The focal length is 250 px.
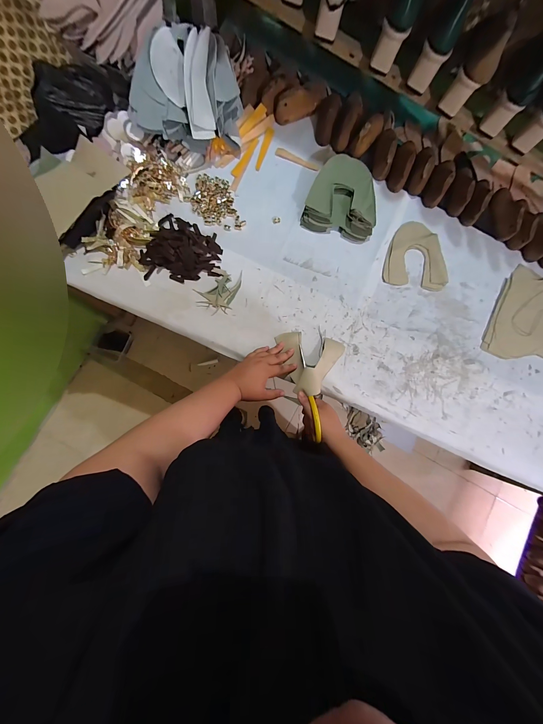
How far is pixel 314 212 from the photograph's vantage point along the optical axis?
0.587m

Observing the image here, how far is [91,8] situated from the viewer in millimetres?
494

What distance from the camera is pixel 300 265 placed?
60.1 cm

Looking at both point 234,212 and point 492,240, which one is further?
point 492,240

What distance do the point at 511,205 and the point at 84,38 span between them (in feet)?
3.295

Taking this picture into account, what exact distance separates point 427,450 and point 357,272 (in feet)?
4.061

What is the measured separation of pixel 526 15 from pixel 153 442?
45.84 inches

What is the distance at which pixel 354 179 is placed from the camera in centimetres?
59.7

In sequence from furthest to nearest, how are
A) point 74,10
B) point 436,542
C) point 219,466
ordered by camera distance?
point 74,10 → point 436,542 → point 219,466

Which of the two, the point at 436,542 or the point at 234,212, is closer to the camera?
the point at 436,542

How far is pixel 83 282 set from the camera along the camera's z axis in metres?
0.539

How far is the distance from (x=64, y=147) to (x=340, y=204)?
627mm

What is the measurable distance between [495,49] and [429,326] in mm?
515

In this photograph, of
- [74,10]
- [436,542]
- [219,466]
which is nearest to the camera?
[219,466]

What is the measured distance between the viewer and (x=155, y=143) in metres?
0.583

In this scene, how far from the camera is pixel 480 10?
62.4cm

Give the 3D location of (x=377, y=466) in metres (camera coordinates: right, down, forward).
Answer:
(0.186, 0.184, 0.439)

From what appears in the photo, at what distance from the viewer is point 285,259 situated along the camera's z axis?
599mm

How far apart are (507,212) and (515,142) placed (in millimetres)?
144

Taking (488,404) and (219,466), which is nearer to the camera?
(219,466)

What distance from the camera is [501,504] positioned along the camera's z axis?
137.9cm

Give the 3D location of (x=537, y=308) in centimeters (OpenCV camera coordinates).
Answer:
(67.5, -13.6, 63.4)

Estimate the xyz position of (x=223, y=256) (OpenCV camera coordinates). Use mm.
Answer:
(-111, -246, 583)
